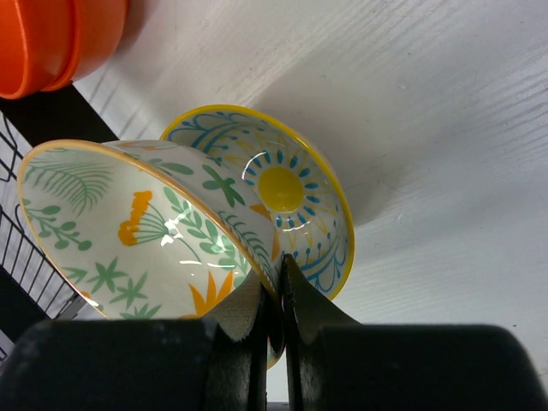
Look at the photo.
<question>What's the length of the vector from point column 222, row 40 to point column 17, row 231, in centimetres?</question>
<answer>roughly 36.7 cm</answer>
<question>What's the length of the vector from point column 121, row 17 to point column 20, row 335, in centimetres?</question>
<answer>roughly 49.9 cm</answer>
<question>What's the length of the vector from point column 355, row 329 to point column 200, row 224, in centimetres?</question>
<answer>roughly 14.6 cm</answer>
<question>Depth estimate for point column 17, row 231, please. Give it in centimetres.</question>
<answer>roughly 39.5 cm</answer>
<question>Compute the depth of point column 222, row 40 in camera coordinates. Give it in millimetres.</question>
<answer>roughly 191 mm</answer>
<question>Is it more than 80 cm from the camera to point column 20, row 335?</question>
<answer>nope</answer>
